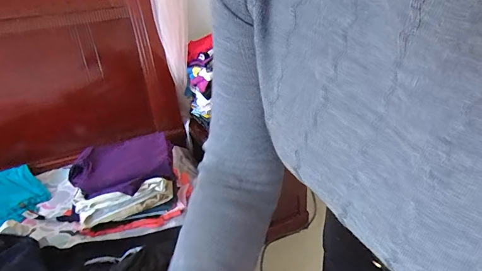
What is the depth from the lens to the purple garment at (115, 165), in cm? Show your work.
Edges: (69, 180), (172, 156)
Physical size across the line of sight ≈ 30.2 cm
Size in the image = sqrt((172 - 69)^2 + (180 - 156)^2) = 106 px
Focal length ≈ 350 px
Depth = focal length * physical size / size in the image = 350 * 30.2 / 106 = 99.7 cm
